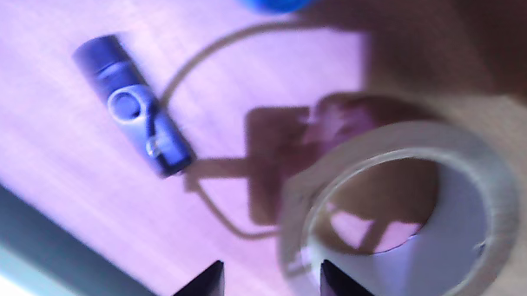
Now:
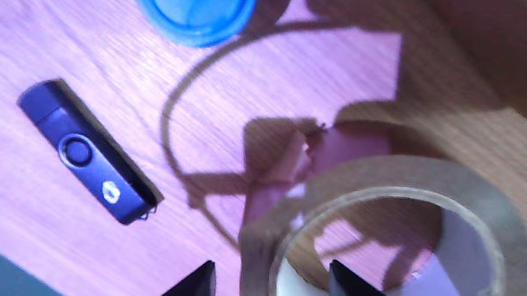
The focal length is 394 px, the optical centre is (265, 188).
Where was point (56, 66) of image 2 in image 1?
[110, 23]
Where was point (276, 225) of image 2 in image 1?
[317, 178]
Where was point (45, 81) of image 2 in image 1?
[98, 38]
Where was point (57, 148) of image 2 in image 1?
[106, 103]
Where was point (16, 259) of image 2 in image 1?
[45, 208]
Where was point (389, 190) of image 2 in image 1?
[415, 152]
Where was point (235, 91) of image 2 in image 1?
[274, 62]
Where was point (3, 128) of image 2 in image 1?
[50, 79]
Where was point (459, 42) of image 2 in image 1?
[469, 36]
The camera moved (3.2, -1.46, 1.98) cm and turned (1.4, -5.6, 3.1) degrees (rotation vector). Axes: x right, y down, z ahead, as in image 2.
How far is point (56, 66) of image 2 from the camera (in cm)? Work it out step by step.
Match in image 1: (110, 23)
Lens distortion: small
With the camera's turn undone = (110, 23) rotated by (-1.4, 5.6, -3.1) degrees = (146, 47)
Shift in x = 146 - 56 = 90 px
Pixels from centre = 146 - 265 = -119 px
Depth = (focal length * move right - pixels from centre * move ahead) / shift = (394 * 3.2 - (-119) * 1.98) / 90 = (1260.8 - (-235.62)) / 90 = 1496.42 / 90 = 16.6 cm
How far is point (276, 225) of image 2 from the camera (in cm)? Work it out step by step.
Match in image 1: (317, 178)
Lens distortion: small
With the camera's turn undone = (317, 178) rotated by (-1.4, 5.6, -3.1) degrees = (356, 184)
Shift in x = 356 - 276 = 80 px
Pixels from centre = 356 - 265 = 91 px
Depth = (focal length * move right - pixels from centre * move ahead) / shift = (394 * 3.2 - 91 * 1.98) / 80 = (1260.8 - 180.18) / 80 = 1080.62 / 80 = 13.5 cm
